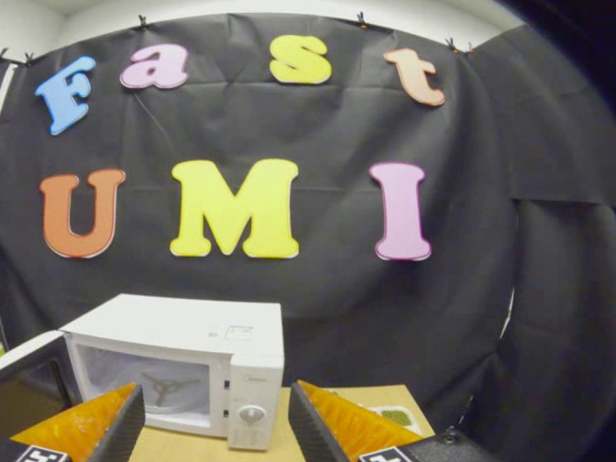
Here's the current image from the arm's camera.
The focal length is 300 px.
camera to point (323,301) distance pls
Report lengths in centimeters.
The camera is 78.9 centimeters from point (323,301).
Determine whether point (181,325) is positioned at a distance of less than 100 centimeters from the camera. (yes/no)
yes
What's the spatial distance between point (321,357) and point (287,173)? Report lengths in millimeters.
Roughly 598 millimeters in a straight line.
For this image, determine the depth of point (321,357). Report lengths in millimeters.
That's 790 millimeters.
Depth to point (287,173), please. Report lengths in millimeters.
Roughly 799 millimeters.
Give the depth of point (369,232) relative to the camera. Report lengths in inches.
Roughly 31.8 inches from the viewpoint.
